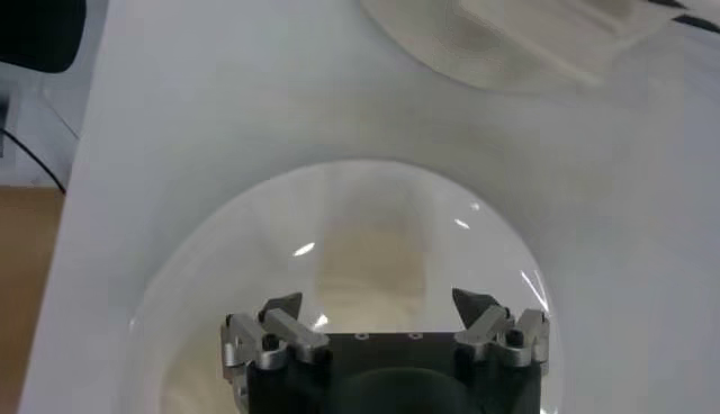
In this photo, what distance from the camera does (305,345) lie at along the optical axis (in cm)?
14.8

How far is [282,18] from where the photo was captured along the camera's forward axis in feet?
0.87

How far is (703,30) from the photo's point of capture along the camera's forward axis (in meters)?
0.35

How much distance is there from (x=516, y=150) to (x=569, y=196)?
2.50 inches

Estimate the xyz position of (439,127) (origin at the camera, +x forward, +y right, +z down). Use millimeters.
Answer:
(291, 60, -68)

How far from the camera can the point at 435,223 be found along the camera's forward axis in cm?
27.1

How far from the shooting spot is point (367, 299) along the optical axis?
0.27 meters

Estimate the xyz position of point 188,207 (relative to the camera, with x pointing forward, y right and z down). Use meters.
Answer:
(0.251, -0.119, -0.004)

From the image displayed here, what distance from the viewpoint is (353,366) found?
14.6cm

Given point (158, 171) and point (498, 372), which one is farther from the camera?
point (158, 171)

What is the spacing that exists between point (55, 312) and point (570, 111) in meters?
0.41

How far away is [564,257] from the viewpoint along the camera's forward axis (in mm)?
315

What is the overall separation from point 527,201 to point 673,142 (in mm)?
165

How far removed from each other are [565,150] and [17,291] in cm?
117.6

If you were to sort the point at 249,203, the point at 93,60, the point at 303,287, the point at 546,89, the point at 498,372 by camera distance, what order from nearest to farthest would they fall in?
the point at 498,372 → the point at 249,203 → the point at 303,287 → the point at 546,89 → the point at 93,60

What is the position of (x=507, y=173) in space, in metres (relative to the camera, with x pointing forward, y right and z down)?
(0.304, 0.119, -0.033)

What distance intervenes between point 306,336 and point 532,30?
160 millimetres

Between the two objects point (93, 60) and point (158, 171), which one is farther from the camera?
point (93, 60)

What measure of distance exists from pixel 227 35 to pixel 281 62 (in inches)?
1.60

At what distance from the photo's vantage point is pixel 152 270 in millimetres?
246

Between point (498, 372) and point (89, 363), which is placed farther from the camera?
point (89, 363)

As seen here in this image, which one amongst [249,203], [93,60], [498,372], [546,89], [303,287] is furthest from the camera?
[93,60]

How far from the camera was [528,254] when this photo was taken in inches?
10.73
